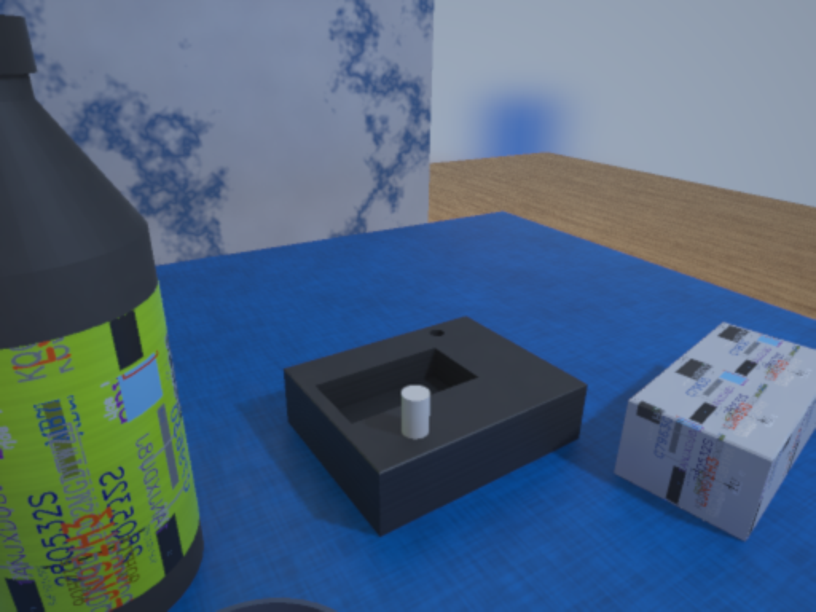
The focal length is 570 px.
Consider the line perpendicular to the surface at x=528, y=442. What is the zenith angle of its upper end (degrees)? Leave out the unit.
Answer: 90
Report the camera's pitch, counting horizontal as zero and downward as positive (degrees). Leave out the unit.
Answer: 24
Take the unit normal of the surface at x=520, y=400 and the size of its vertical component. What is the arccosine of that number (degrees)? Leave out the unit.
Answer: 0
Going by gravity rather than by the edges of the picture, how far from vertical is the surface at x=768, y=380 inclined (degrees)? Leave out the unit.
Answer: 90
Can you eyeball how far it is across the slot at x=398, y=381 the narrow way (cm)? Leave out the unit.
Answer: 3.6
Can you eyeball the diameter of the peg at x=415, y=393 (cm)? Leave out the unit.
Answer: 1.1
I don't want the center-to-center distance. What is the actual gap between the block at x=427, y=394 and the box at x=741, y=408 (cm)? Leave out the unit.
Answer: 2.5
